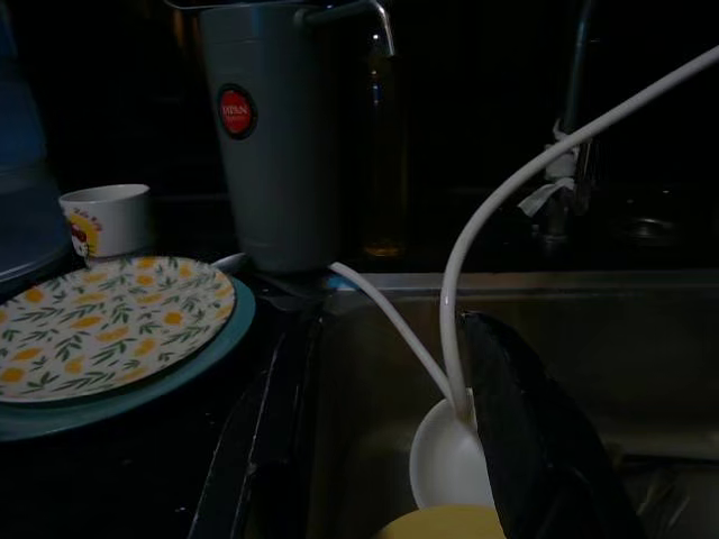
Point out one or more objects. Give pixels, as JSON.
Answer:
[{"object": "bowl", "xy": [451, 459]}]

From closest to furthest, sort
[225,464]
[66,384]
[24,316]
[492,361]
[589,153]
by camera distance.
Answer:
[225,464] → [492,361] → [66,384] → [24,316] → [589,153]

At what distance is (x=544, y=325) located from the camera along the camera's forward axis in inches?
18.03

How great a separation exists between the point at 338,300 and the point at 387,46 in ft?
0.77

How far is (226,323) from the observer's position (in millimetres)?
333

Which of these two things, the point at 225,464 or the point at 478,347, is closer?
the point at 225,464

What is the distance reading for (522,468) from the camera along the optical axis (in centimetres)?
7.2

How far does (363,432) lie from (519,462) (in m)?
0.42

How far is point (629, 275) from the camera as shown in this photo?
0.45 m

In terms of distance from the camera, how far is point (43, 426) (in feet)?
0.81

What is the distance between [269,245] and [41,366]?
0.20 metres

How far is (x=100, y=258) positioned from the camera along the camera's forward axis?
1.484 feet

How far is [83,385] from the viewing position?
0.28 metres

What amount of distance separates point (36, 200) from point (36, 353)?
0.22 metres

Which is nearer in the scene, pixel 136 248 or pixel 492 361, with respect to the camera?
pixel 492 361

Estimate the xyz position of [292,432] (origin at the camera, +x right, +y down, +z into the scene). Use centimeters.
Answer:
(-1.0, 2.6, 6.9)

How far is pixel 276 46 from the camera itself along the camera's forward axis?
0.36 meters

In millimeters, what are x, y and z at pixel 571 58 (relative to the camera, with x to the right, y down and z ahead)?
(197, -185, 421)
